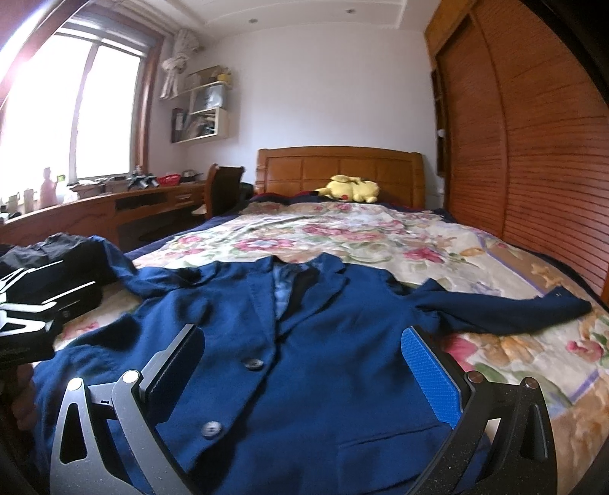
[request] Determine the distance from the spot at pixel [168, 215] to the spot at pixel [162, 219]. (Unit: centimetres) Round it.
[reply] Roughly 7 cm in a straight line.
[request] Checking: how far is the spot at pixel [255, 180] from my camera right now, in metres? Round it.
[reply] The depth is 1.87 m.
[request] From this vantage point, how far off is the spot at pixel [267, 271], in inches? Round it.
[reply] The camera is 16 in from the spot at pixel [267, 271].
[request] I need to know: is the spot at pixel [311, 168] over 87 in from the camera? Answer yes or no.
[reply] No.
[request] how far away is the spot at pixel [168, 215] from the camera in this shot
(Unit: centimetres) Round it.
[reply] The spot at pixel [168, 215] sits about 152 cm away.
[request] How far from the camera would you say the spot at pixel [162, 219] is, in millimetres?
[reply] 1472 mm from the camera.
